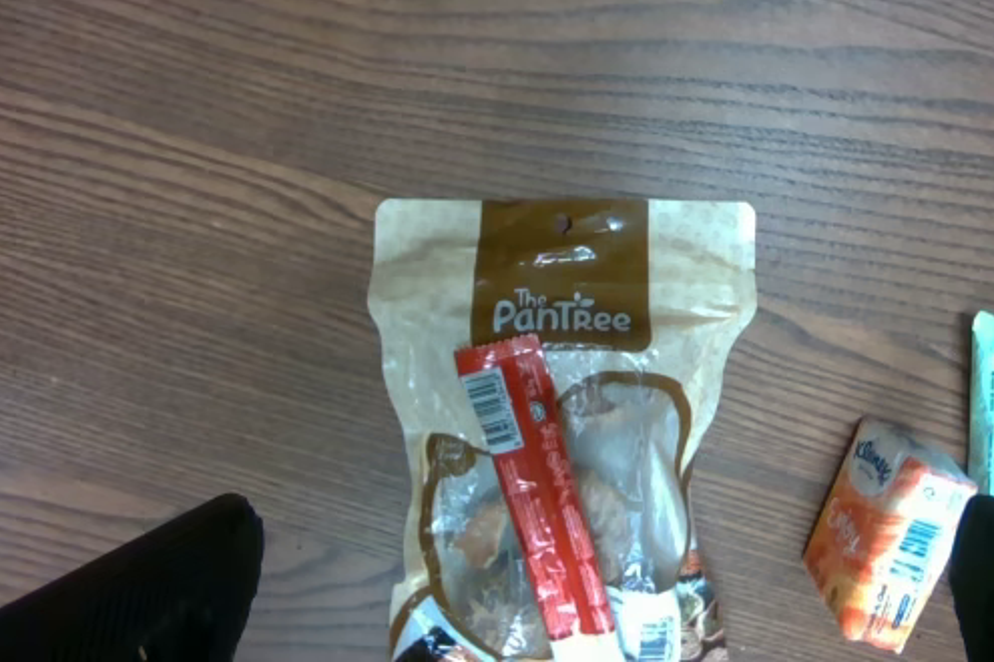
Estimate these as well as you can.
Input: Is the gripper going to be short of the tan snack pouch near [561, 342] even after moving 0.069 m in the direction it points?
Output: Yes
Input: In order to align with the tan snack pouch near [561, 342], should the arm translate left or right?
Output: Confirmed: left.
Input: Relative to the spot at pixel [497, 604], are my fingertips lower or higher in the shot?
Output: In the shot, the fingertips appear higher than the spot at pixel [497, 604].
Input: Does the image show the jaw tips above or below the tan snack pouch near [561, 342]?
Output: In the image, the jaw tips are below the tan snack pouch near [561, 342].
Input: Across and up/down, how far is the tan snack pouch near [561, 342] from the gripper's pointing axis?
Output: You'd move 0.013 m to the left and 0.052 m down.
